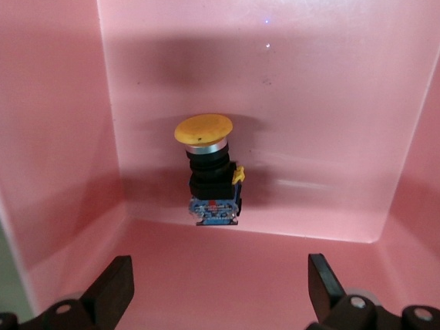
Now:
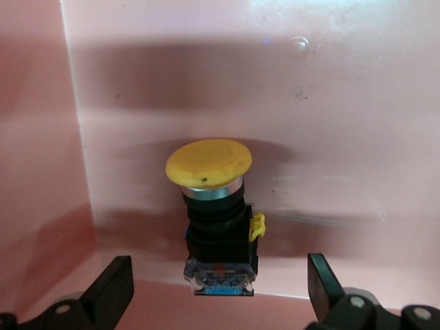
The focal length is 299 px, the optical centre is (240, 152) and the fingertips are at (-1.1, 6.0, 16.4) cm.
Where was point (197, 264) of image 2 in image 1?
[197, 201]
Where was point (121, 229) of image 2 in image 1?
[141, 183]
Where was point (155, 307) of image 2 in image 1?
[168, 238]
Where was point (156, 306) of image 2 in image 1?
[168, 238]
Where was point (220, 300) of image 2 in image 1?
[214, 230]
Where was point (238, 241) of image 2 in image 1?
[224, 183]
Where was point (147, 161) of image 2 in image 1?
[160, 131]
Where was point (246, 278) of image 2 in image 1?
[232, 211]
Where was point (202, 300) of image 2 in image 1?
[202, 231]
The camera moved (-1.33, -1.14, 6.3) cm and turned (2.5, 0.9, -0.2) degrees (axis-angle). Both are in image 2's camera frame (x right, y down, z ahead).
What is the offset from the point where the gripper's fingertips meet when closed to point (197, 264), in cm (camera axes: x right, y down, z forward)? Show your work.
In image 1: (197, 201)
Lens distortion: small
With the camera's turn undone = (197, 201) rotated by (-2.5, -0.9, 0.2) degrees = (192, 214)
Parallax in y = 214 - 264 = -50 px
Pixels from centre = 214 - 152 = 62 px
Depth = (focal length · move down - pixels from centre · move ahead) / parallax = (299 · (-1.14) - 62 · 6.3) / (-50) = (-340.86 - 390.6) / (-50) = -731.46 / (-50) = 14.6 cm
Right of the camera = (x - centre x) · depth / focal length = (197 - 240) · 14.6 / 299 = -2.1 cm
Down from the camera = (y - centre y) · depth / focal length = (264 - 152) · 14.6 / 299 = 5.5 cm
From the fingertips = (right, down, depth) - fingertips = (-2.1, 5.5, 14.6) - (-1.1, 6.0, 16.4) = (-1.0, -0.5, -1.8) cm
Is that point where the fingertips would close? yes
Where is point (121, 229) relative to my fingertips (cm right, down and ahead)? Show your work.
In image 1: (141, 183)
Lens distortion: small
With the camera's turn undone = (141, 183) rotated by (-2.5, -0.9, 0.2) degrees = (135, 196)
Parallax in y = 196 - 229 = -33 px
Pixels from centre = 196 - 152 = 44 px
Depth = (focal length · move down - pixels from centre · move ahead) / parallax = (299 · (-1.14) - 44 · 6.3) / (-33) = (-340.86 - 277.2) / (-33) = -618.06 / (-33) = 18.7 cm
Right of the camera = (x - centre x) · depth / focal length = (121 - 240) · 18.7 / 299 = -7.4 cm
Down from the camera = (y - centre y) · depth / focal length = (229 - 152) · 18.7 / 299 = 4.8 cm
From the fingertips = (right, down, depth) - fingertips = (-7.4, 4.8, 18.7) - (-1.1, 6.0, 16.4) = (-6.3, -1.2, 2.3) cm
Is that point where the fingertips would close? no
